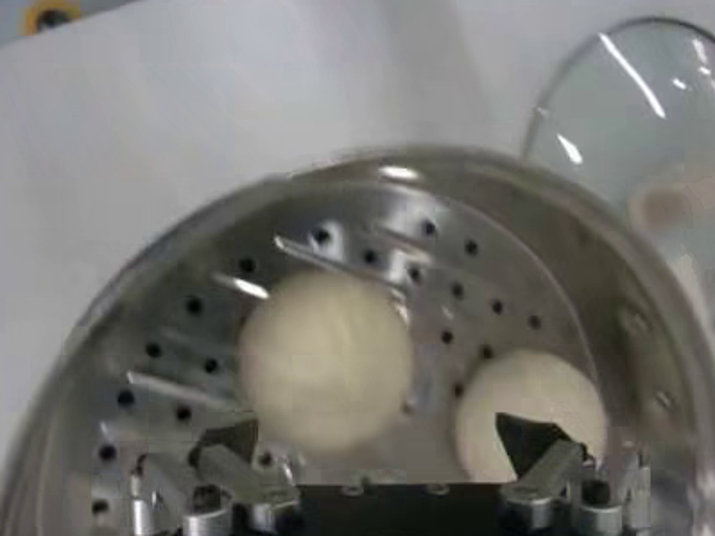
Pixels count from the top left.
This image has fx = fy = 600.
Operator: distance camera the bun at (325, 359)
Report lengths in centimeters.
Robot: About 22.5 cm from the camera.
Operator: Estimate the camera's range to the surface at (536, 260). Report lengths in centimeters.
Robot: It's about 30.7 cm away.
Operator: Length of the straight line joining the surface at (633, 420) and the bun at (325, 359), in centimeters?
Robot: approx 18.1 cm
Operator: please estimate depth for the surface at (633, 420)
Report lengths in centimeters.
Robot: I'd estimate 30.6 cm.
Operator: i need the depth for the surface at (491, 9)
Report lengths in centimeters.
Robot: Estimated at 46.9 cm.
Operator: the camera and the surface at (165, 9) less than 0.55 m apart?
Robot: Yes
